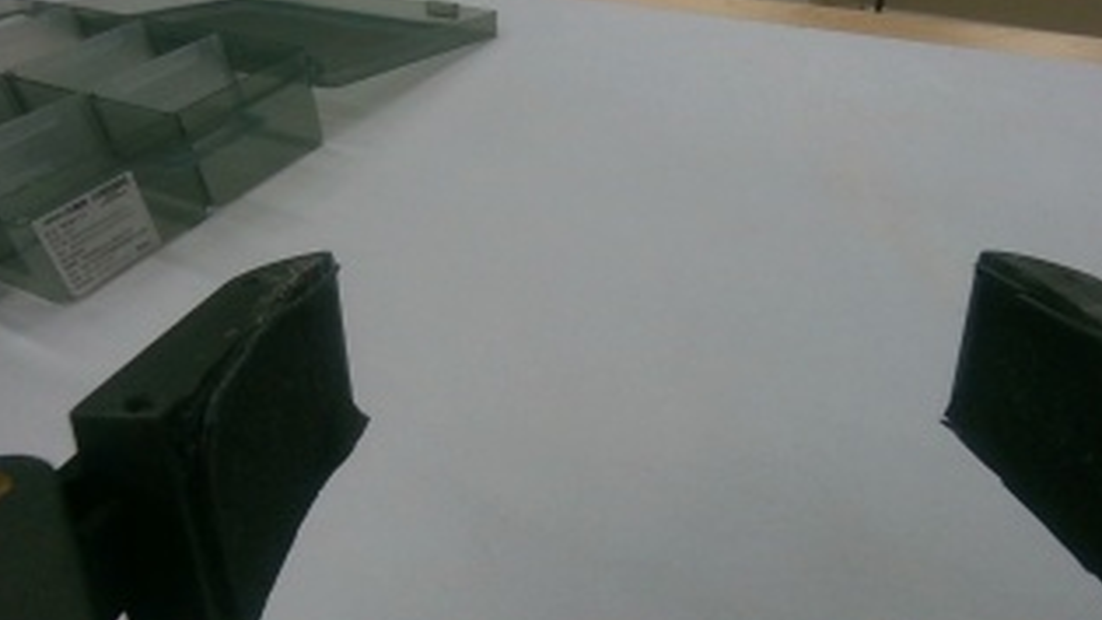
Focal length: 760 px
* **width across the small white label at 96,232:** 31 mm.
